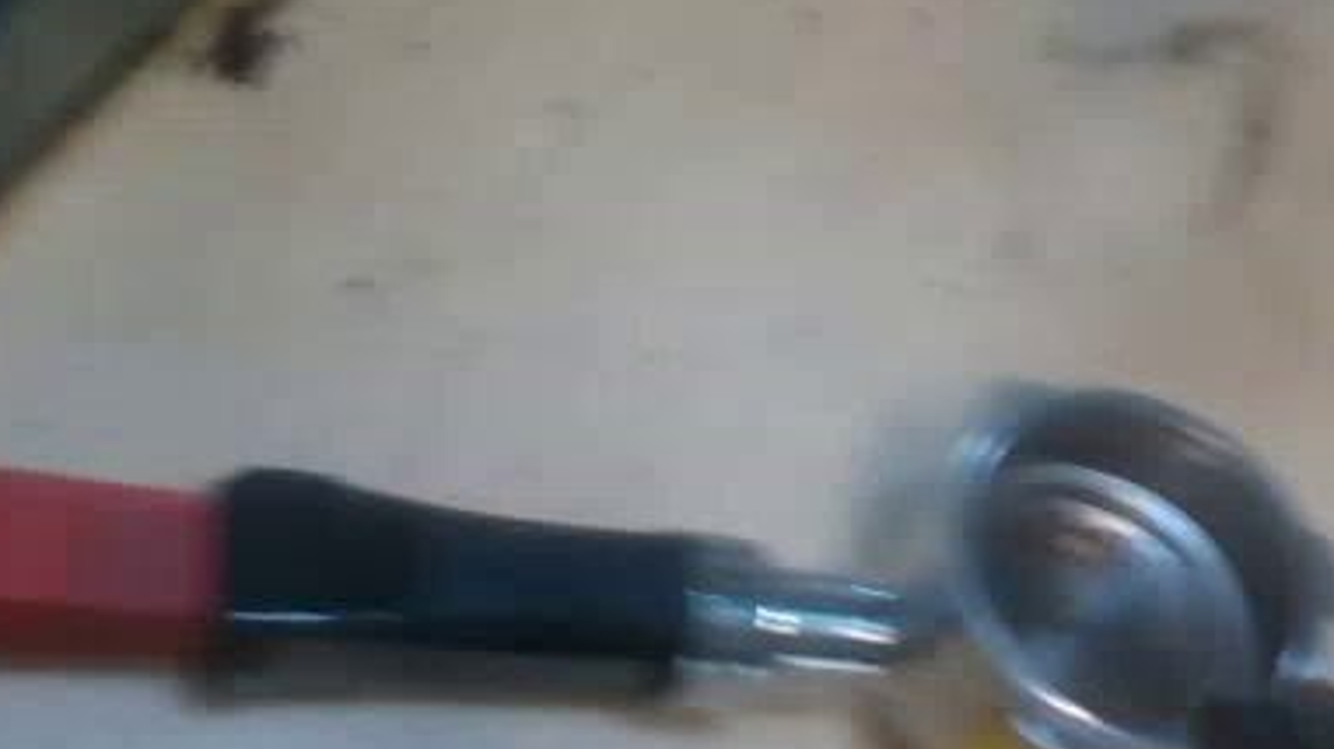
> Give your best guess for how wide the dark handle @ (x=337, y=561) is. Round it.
2 cm
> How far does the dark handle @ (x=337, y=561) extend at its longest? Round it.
7 cm
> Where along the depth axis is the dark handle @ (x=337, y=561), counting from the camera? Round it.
30 cm
